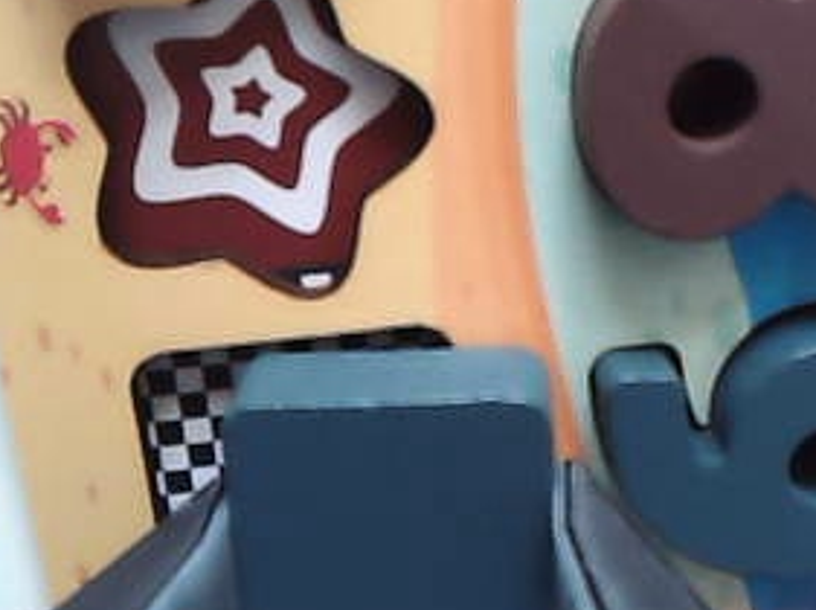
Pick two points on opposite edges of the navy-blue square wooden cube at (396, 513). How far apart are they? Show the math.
Real size ≈ 2.8 cm
Endpoints: (231, 518), (550, 510)
Apparent size = sqrt((550 - 231)^2 + (518 - 510)^2) = 319 px
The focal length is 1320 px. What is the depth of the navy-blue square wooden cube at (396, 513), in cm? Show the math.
Distance from the camera = focal length * real size / apparent size = 1320 * 2.8 / 319 = 11.6 cm
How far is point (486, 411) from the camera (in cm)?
11.4
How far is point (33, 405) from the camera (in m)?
0.14
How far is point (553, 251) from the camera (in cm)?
13.7
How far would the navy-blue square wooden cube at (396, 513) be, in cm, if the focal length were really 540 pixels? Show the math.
Distance from the camera = focal length * real size / apparent size = 540 * 2.8 / 319 = 4.7 cm
